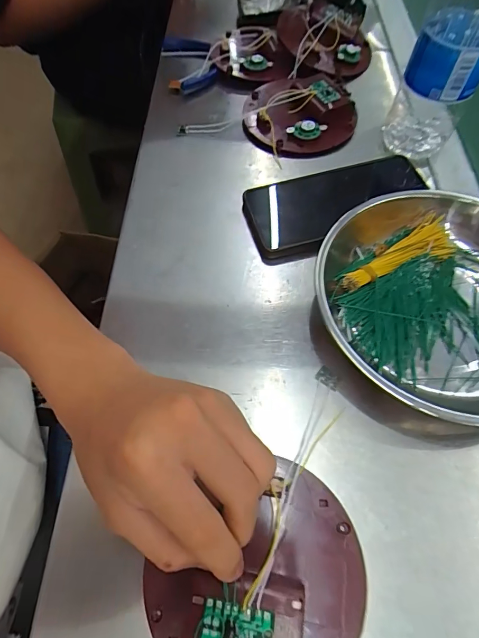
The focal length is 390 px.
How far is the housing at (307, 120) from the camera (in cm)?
41.3
